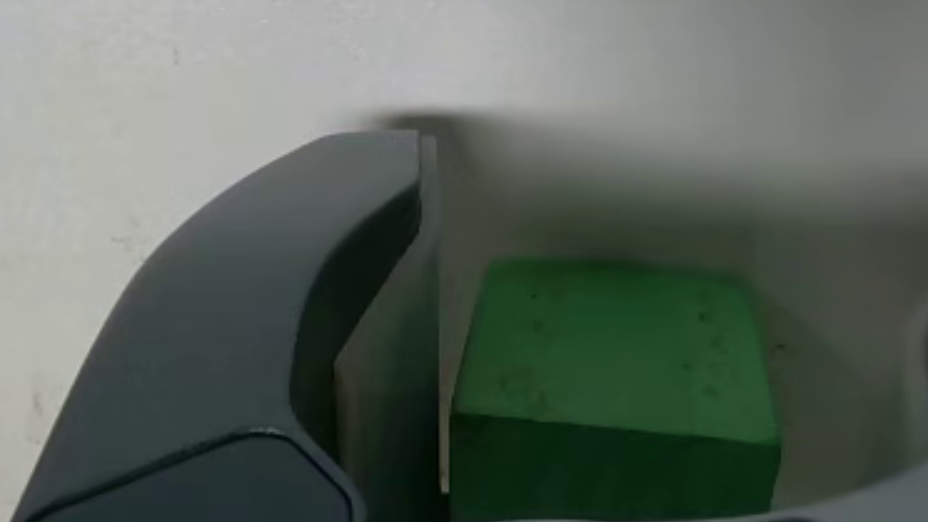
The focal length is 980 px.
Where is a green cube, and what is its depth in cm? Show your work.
Pixel: (612, 395)
Edges: (457, 392), (767, 392)
Apparent size = 767 - 457 = 310 px
True size ≈ 3.7 cm
Depth = focal length · true size / apparent size = 980 · 3.7 / 310 = 11.7 cm
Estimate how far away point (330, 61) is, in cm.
14.0
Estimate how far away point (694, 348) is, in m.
0.126
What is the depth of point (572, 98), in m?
0.136
